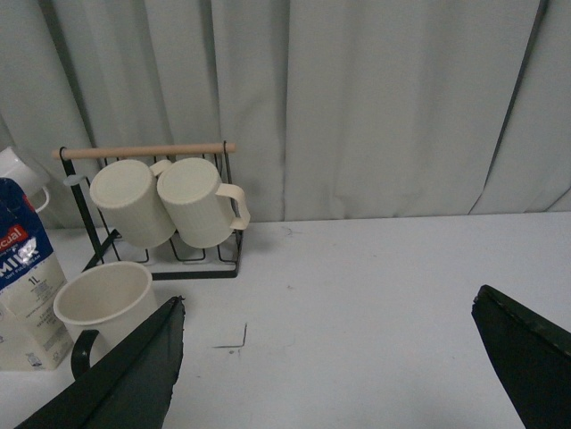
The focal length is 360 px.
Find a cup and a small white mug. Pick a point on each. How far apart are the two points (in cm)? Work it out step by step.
Cup: at (123, 188), depth ≈ 41.1 cm
Small white mug: at (110, 298), depth ≈ 40.7 cm
Difference across the image ≈ 12.9 cm
Depth difference = 41.1 - 40.7 = 0.4 cm
Total distance = √(difference across the image² + depth difference²) = √(12.9² + 0.4²) = 12.9 cm
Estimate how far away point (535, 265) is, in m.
0.513
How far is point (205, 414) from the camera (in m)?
0.334
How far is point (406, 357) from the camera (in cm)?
38.5
